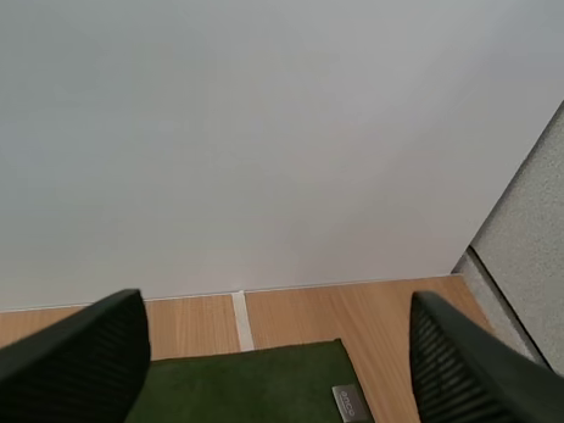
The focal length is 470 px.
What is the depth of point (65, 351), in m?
0.081
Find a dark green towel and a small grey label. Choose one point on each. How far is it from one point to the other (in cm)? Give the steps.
Dark green towel: pixel (257, 410), depth ≈ 39.0 cm
Small grey label: pixel (348, 401), depth ≈ 41.6 cm
Gap across the image ≈ 7.7 cm
Depth gap = 41.6 - 39.0 = 2.6 cm
Distance = sqrt(gap across the image^2 + depth gap^2) = sqrt(7.7^2 + 2.6^2) = 8.1 cm
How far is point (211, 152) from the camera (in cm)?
32.9
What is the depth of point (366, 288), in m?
0.525
